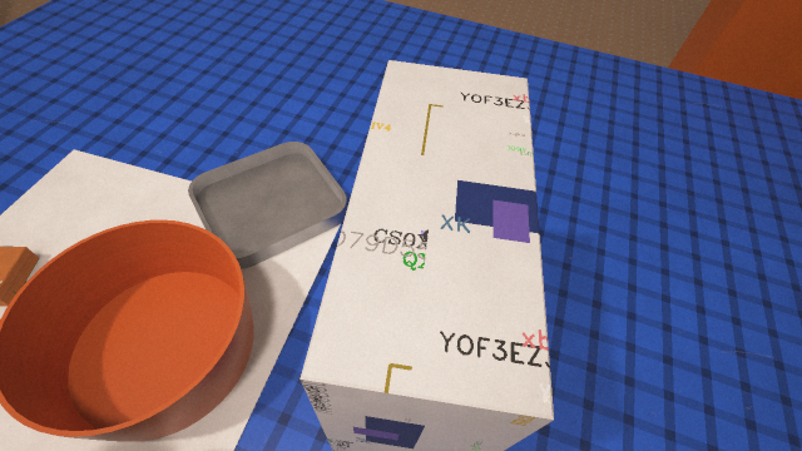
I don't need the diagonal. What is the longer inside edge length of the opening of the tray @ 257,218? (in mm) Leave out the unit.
126
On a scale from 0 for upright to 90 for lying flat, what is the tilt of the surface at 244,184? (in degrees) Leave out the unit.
90
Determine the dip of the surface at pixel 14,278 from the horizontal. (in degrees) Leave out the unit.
89
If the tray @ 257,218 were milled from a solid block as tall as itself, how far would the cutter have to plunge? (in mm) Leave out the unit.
15
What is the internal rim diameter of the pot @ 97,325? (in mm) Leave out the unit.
152
